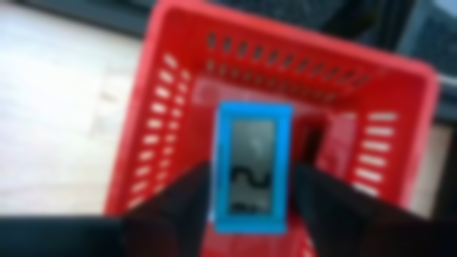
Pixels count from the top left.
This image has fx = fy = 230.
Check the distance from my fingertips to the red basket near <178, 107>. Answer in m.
Approx. 0.054 meters.
